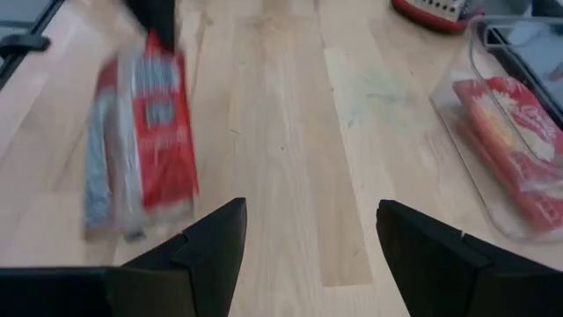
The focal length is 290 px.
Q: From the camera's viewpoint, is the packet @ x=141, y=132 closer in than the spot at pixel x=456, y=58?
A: Yep.
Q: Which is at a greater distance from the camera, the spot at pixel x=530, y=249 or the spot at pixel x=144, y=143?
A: Of the two, the spot at pixel x=530, y=249 and the spot at pixel x=144, y=143, the farther is the spot at pixel x=530, y=249.
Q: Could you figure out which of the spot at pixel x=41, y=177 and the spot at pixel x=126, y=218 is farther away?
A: Of the spot at pixel x=41, y=177 and the spot at pixel x=126, y=218, the one sitting further away is the spot at pixel x=41, y=177.
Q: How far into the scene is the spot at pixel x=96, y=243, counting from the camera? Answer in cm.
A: Seen from the camera, the spot at pixel x=96, y=243 lies at a depth of 25.8 centimetres.
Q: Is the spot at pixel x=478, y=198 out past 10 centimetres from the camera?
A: Yep.
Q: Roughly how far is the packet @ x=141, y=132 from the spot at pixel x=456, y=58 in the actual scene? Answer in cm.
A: Straight-line distance, the packet @ x=141, y=132 to the spot at pixel x=456, y=58: 49.4 centimetres.
